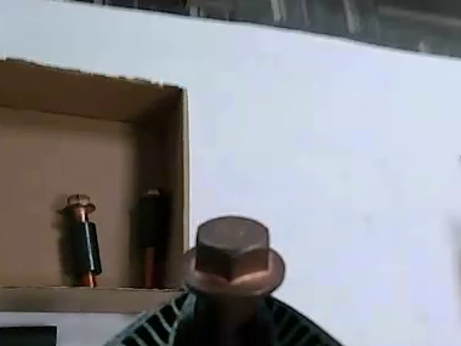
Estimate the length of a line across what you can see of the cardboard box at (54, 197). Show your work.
Real size ≈ 17.3 cm
Opposite edges: (43, 310), (67, 71)
Apparent size = √((67 - 43)² + (310 - 71)²) = 240 px
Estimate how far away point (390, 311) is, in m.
0.45
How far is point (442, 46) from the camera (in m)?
1.82
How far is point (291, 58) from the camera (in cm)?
54.1
